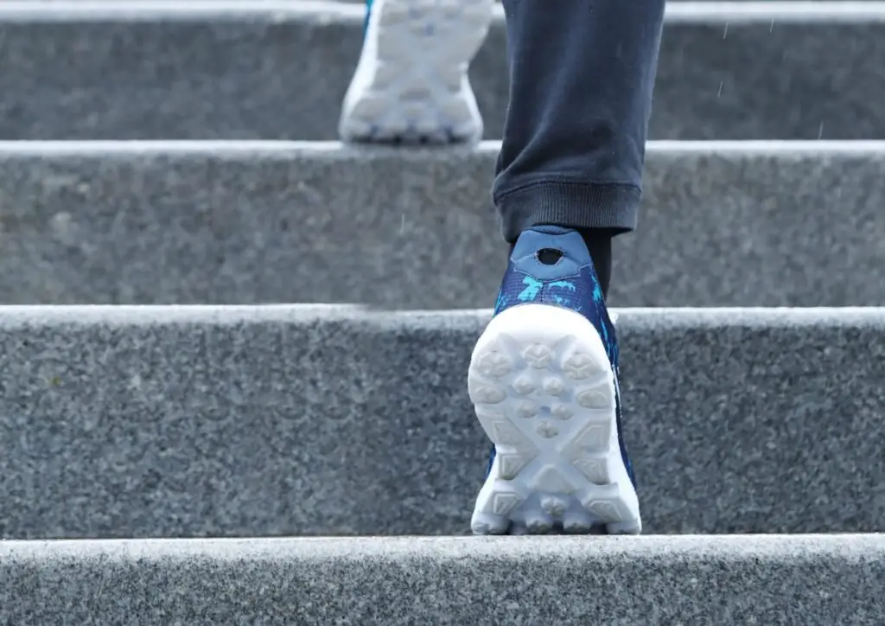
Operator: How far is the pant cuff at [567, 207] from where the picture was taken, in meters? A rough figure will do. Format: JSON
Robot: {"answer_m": 1.2}
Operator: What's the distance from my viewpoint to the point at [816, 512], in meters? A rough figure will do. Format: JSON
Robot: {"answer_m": 1.4}
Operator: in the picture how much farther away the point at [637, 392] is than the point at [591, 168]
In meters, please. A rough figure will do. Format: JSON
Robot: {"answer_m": 0.2}
